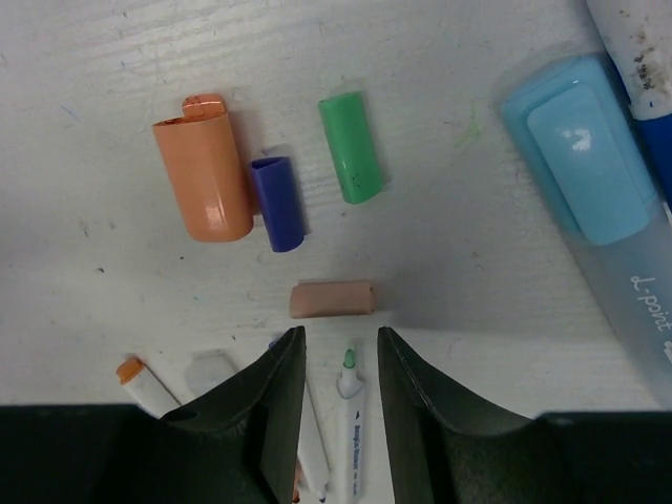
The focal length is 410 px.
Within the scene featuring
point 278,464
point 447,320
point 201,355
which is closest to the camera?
point 278,464

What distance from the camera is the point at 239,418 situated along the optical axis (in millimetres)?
71

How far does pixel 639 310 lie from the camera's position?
115mm

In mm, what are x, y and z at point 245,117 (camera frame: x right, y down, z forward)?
(-31, -44, 129)

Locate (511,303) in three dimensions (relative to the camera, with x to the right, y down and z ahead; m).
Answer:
(0.057, 0.015, 0.140)

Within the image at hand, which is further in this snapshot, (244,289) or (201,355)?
(201,355)

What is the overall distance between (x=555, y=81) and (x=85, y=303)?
0.210 metres

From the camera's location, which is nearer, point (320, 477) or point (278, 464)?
point (278, 464)

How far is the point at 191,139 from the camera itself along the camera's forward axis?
118 mm

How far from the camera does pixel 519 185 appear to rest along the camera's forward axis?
0.392ft

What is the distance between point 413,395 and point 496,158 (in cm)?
7.2

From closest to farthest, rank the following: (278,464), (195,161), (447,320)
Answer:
1. (278,464)
2. (195,161)
3. (447,320)

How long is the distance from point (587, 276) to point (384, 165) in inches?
2.79

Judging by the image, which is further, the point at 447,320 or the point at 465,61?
the point at 447,320

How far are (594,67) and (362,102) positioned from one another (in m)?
0.058

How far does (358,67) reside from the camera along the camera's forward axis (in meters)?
0.114

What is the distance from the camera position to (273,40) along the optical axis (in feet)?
0.380

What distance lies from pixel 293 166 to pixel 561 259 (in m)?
0.089

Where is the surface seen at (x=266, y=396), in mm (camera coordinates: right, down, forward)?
(-16, 29, 85)

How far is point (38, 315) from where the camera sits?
0.690 ft

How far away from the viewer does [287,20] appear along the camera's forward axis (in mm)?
112

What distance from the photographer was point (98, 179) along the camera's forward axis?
156 mm

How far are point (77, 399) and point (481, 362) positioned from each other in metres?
0.233
